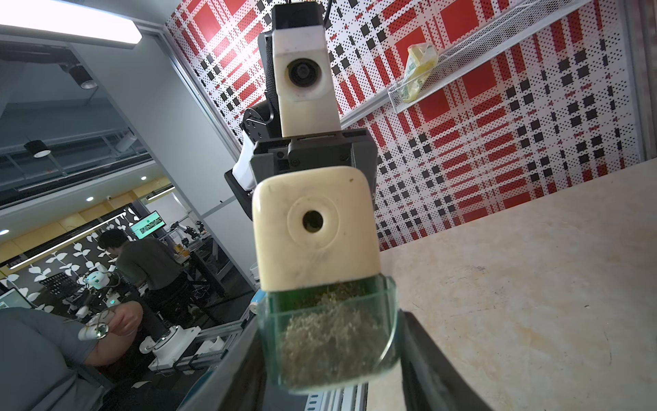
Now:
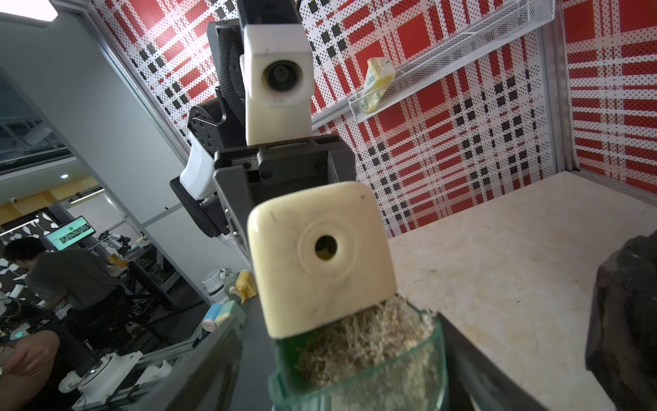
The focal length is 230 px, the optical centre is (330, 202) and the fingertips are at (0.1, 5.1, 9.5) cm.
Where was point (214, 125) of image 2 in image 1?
[264, 124]
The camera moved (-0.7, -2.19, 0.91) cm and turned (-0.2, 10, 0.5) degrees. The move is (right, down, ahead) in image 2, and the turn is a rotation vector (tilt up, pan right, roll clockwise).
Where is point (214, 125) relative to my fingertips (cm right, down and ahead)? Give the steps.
In image 1: (264, 124)
Lens distortion: small, but non-square pixels can throw off triangulation
Depth by eye ≈ 26.5 cm
Right of the camera ≈ -13.4 cm
Down from the camera ≈ -8.2 cm
Offset = (right, down, depth) - fingertips = (-13.4, -8.2, 26.5) - (0.1, 5.1, 9.5) = (-13.5, -13.3, 17.0) cm
Between the fingers? no
